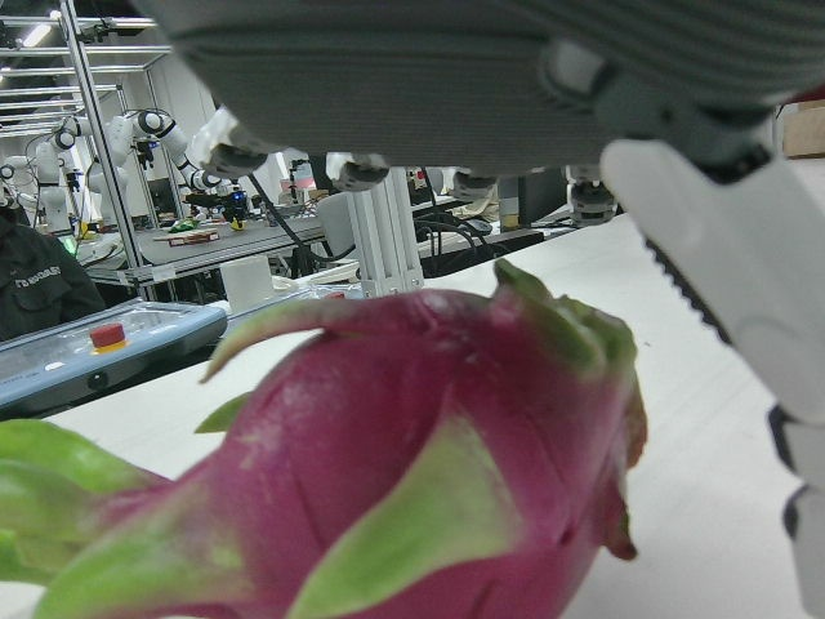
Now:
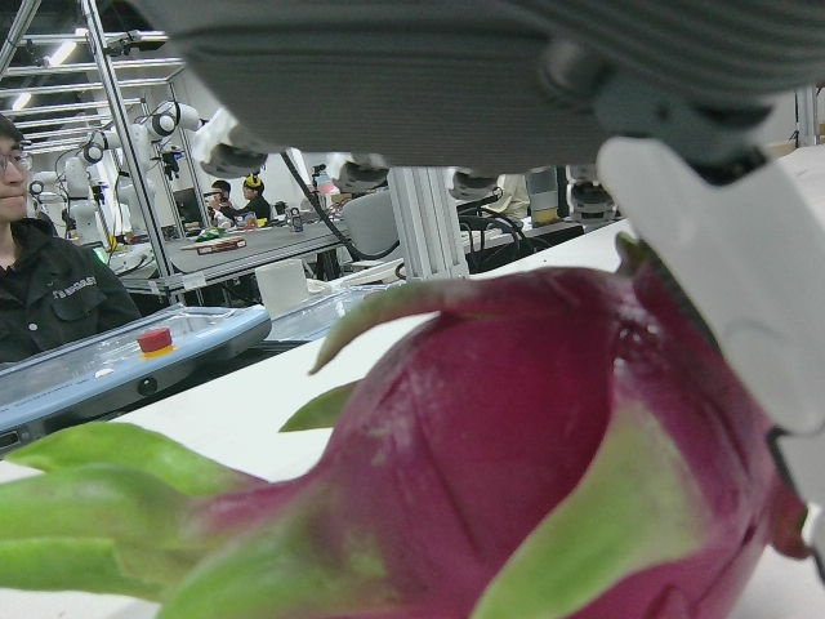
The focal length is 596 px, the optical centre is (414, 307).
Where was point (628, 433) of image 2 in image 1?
[447, 446]
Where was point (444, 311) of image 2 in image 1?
[324, 328]
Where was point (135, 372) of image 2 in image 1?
[86, 366]
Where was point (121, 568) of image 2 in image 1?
[22, 557]
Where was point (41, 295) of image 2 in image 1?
[4, 284]
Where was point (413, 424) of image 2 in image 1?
[280, 432]
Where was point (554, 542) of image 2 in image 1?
[365, 538]
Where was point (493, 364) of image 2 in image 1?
[352, 380]
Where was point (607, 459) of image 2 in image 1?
[423, 468]
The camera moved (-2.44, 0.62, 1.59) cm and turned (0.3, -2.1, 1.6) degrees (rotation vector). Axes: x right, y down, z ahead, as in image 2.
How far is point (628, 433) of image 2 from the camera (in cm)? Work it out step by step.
Match in image 1: (447, 446)
Lens distortion: small
Corrected for the turn = (447, 446) rotated by (-0.3, 2.1, -1.6) degrees = (473, 448)
Disparity in x = 473 - 628 = -155 px
Pixels from centre = 473 - 414 = 59 px
Depth = (focal length * move right - pixels from centre * move ahead) / disparity = (596 * (-2.44) - 59 * 1.59) / (-155) = (-1454.24 - 93.81) / (-155) = -1548.05 / (-155) = 10.0 cm
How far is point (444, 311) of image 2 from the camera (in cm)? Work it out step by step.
Match in image 1: (324, 328)
Lens distortion: small
Corrected for the turn = (324, 328) rotated by (-0.3, 2.1, -1.6) degrees = (347, 333)
Disparity in x = 347 - 444 = -97 px
Pixels from centre = 347 - 414 = -67 px
Depth = (focal length * move right - pixels from centre * move ahead) / disparity = (596 * (-2.44) - (-67) * 1.59) / (-97) = (-1454.24 - (-106.53)) / (-97) = -1347.71 / (-97) = 13.9 cm
